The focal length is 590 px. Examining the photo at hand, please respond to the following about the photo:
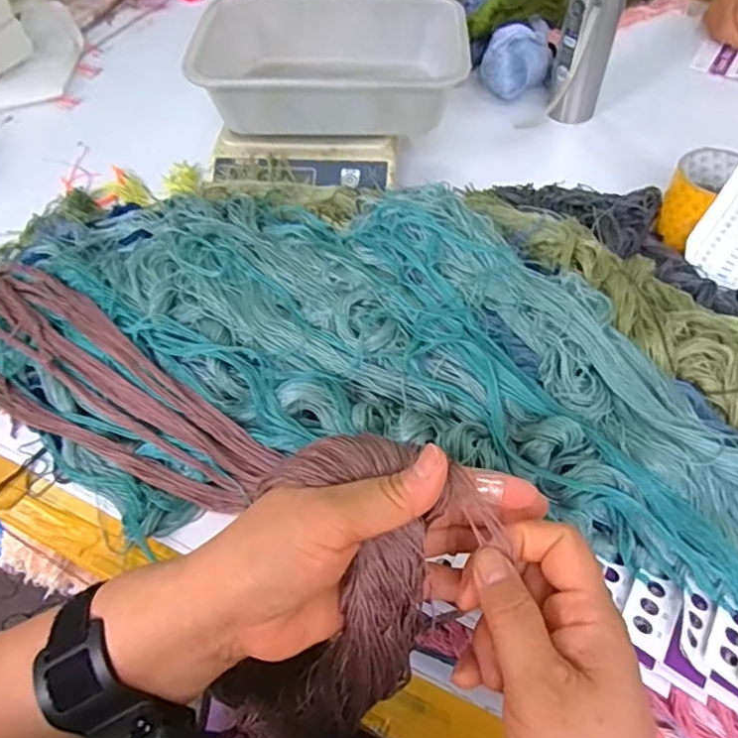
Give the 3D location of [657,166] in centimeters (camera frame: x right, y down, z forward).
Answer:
(35.8, -25.1, 73.6)

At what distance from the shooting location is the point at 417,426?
402mm

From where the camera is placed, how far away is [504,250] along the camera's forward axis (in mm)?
473

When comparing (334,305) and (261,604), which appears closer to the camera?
(261,604)

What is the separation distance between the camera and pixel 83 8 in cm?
100.7

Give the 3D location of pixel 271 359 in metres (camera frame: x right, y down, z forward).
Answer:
(-0.074, -0.007, 0.454)

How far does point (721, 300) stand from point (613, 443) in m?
0.240

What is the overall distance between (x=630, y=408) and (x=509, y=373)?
8.4 cm

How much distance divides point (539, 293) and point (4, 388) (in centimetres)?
45.1

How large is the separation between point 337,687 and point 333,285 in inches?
10.92

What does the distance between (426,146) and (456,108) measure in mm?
97

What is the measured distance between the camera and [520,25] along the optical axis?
2.721 feet

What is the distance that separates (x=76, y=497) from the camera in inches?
18.26

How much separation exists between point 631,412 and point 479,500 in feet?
0.601

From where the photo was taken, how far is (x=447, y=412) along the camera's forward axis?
0.421 m

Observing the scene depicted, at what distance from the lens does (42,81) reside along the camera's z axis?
84.5 centimetres

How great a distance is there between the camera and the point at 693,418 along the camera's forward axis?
1.274ft

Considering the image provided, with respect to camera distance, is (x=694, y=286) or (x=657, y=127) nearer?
(x=694, y=286)

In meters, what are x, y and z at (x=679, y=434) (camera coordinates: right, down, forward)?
(0.203, 0.043, 0.380)

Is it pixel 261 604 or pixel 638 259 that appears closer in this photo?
pixel 261 604

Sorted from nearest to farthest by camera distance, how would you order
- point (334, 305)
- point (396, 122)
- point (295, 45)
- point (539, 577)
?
point (539, 577), point (334, 305), point (396, 122), point (295, 45)

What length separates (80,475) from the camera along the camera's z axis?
1.539 ft

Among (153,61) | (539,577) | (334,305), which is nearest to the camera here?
(539,577)
